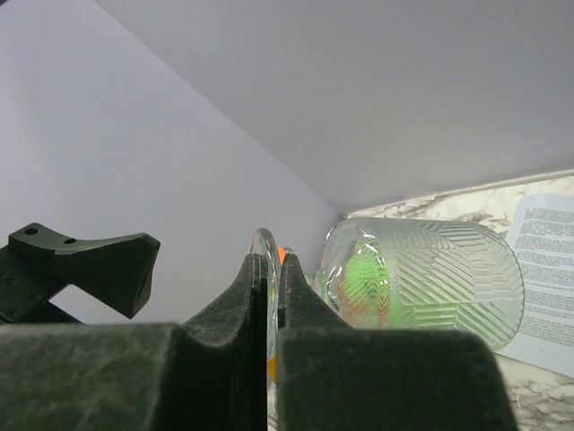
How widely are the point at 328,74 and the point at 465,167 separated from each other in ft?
1.138

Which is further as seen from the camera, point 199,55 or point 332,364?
point 199,55

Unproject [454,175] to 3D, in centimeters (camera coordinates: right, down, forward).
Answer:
(36.3, -9.4, 77.1)

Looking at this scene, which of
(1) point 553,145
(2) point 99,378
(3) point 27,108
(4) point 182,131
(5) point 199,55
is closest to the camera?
(2) point 99,378

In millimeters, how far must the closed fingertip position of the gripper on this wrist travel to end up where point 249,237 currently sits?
782

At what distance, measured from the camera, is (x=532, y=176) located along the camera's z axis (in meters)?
0.673

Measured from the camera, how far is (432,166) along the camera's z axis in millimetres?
774

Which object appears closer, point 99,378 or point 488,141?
point 99,378

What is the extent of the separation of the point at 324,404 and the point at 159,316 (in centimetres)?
81.7

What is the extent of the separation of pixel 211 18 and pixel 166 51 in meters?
0.190

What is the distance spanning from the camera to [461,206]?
760 millimetres

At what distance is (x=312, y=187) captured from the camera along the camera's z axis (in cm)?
105.4

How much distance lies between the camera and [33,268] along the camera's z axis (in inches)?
9.26

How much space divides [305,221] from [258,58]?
0.479m

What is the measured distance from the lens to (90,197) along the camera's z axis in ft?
2.350

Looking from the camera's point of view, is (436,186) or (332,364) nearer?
(332,364)

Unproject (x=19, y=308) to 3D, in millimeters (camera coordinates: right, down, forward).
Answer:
(-167, 56, 214)

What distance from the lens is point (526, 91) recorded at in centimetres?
54.8

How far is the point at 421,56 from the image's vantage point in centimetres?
56.9

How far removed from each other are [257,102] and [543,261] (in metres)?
0.651

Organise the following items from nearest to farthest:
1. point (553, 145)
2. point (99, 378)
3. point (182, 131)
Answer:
point (99, 378) < point (553, 145) < point (182, 131)

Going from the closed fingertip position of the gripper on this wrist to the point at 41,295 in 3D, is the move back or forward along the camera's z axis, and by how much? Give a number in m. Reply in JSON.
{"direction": "forward", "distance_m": 0.077}

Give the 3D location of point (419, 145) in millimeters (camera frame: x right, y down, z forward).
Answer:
(273, -152, 739)

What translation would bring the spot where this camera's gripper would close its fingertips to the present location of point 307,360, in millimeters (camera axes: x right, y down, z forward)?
(8, -6, -115)

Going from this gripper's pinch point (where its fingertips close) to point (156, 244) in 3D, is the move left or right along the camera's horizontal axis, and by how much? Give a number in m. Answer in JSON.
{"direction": "left", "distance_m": 0.081}

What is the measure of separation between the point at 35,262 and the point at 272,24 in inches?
22.22

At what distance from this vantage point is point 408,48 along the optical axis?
56.7cm
